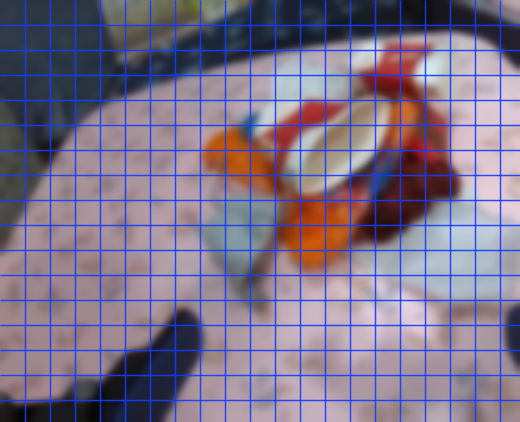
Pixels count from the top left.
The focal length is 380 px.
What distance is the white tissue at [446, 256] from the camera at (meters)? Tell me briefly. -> It's about 0.210 metres away.
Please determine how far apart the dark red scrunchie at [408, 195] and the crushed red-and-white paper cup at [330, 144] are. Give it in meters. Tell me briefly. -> 0.059 metres or so.
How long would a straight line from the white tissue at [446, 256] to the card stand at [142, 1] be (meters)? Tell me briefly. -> Approximately 0.940 metres.
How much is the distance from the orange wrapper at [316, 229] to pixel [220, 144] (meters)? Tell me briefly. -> I'd say 0.153 metres.
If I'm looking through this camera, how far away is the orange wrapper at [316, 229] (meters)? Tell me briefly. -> I'd say 0.243 metres.
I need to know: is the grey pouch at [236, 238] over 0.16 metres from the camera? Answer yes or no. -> Yes.
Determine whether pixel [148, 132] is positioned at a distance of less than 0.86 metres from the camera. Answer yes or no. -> Yes.
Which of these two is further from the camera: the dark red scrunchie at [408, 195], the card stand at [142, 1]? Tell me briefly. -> I think the card stand.
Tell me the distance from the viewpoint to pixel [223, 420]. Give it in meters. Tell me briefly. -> It's 0.206 metres away.
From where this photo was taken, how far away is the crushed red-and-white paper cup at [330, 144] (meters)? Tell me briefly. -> About 0.230 metres.
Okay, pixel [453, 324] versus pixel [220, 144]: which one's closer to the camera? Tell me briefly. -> Should be pixel [453, 324].
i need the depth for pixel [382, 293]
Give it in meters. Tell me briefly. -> It's 0.231 metres away.
